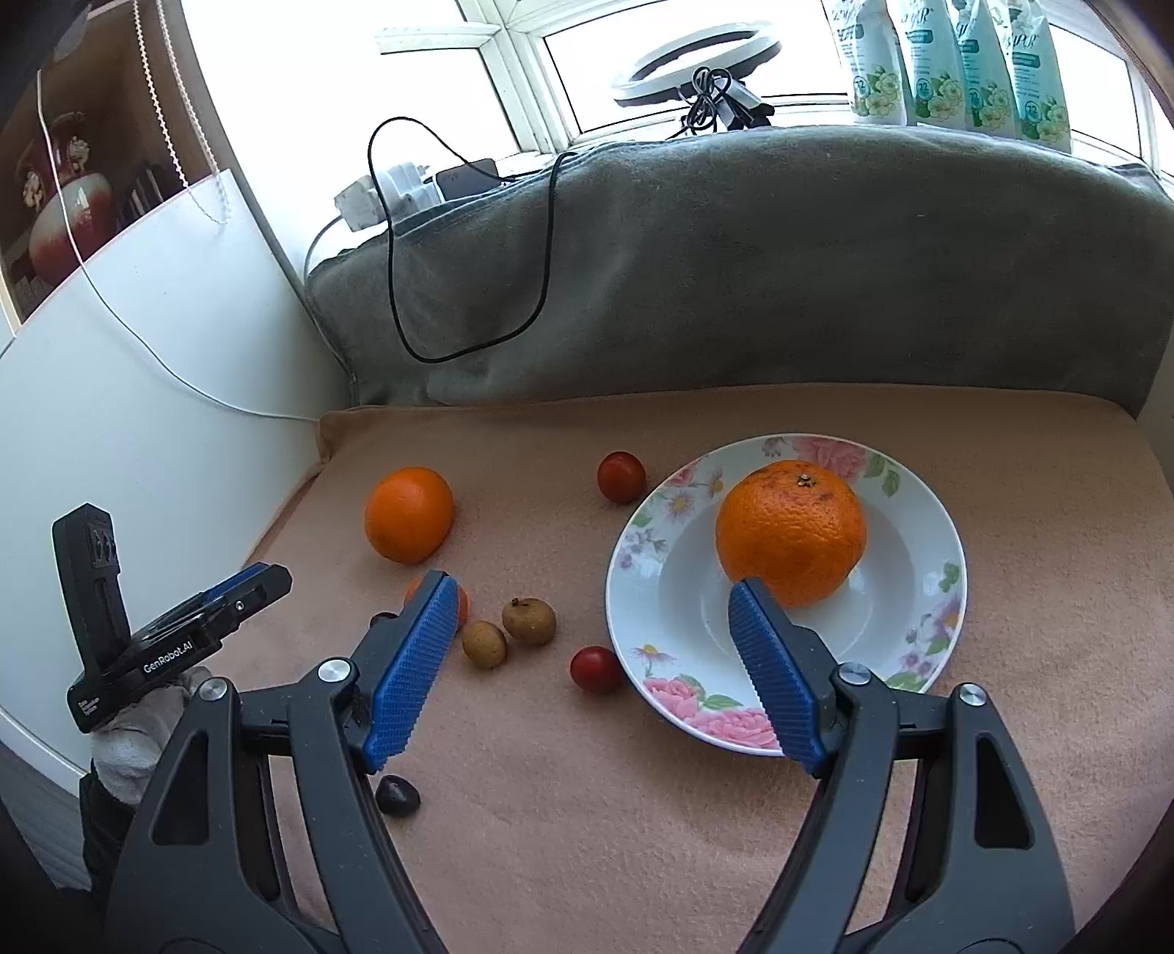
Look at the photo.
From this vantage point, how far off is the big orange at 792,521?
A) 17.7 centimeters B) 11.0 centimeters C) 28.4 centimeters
A)

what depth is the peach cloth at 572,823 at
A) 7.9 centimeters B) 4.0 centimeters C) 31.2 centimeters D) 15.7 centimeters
D)

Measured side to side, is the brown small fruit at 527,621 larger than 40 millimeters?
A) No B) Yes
A)

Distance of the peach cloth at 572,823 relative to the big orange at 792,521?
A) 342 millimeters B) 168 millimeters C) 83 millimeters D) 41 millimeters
B)

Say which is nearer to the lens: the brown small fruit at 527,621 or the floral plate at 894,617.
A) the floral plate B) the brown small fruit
A)

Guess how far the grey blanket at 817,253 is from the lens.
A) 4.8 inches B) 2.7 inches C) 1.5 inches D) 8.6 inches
D)

